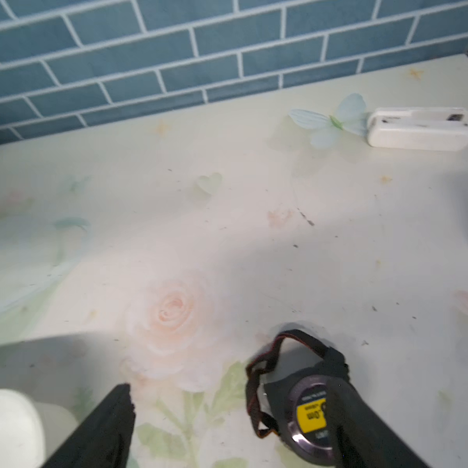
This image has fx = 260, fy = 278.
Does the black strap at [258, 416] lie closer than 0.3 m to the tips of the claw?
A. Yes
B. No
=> A
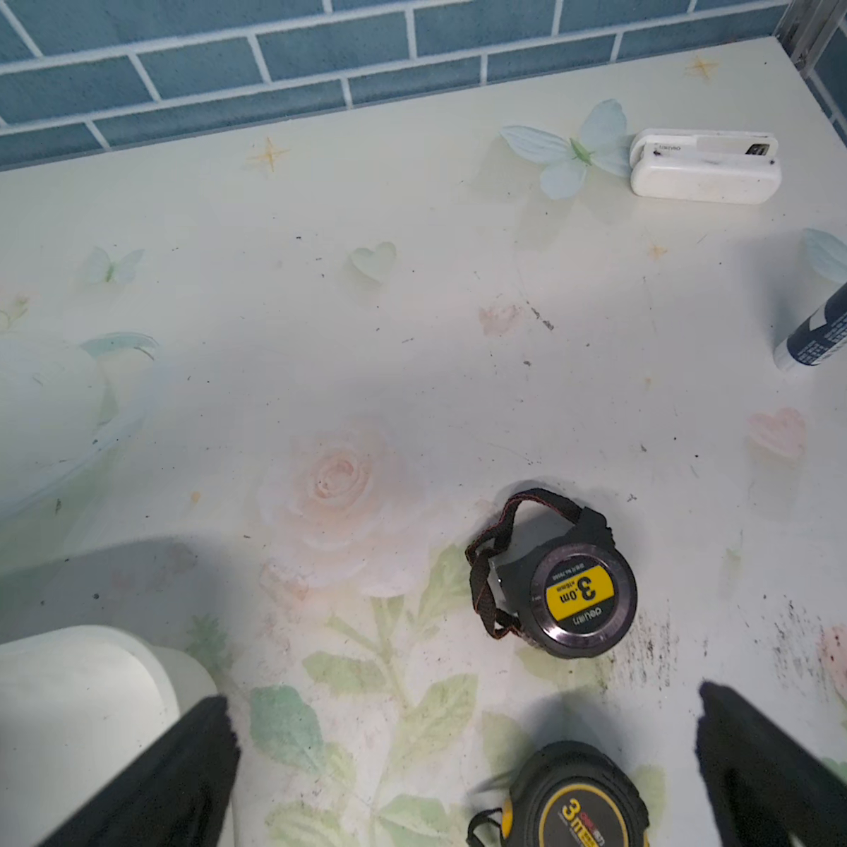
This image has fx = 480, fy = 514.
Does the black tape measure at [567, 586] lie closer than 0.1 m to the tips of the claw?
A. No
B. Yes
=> A
